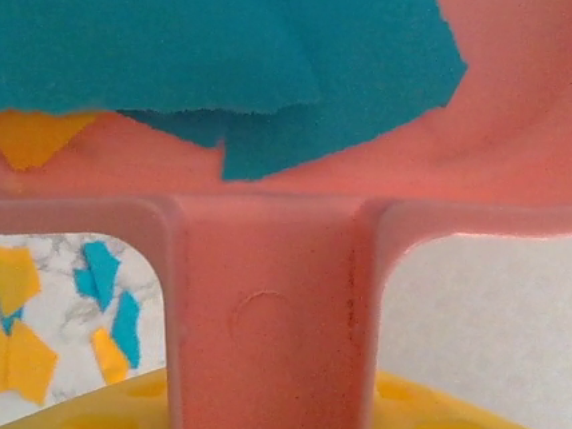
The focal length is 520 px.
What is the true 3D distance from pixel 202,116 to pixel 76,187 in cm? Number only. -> 2.4
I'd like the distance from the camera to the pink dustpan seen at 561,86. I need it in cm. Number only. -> 9.1
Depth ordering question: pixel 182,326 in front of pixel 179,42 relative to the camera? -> Yes
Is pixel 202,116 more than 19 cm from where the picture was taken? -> No
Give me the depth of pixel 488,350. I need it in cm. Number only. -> 78.7
